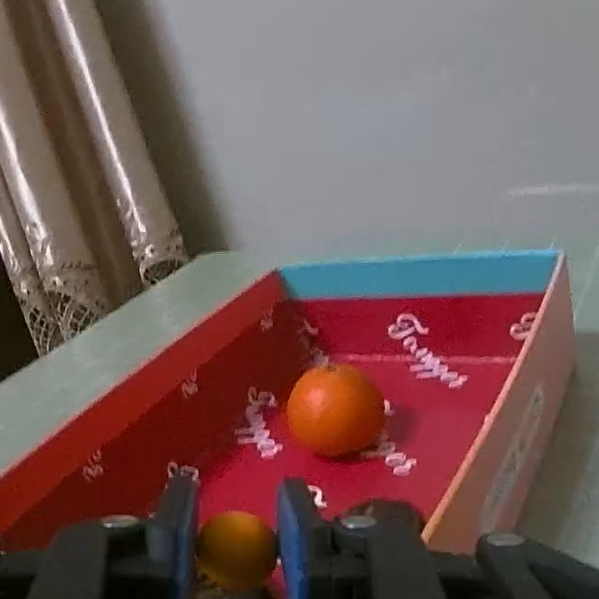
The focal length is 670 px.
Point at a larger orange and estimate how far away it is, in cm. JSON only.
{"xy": [333, 409], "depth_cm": 27.5}
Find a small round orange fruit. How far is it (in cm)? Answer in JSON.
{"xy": [237, 549], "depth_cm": 12.4}
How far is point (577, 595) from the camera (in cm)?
7.2
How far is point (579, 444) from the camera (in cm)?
24.4
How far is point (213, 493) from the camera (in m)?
0.295
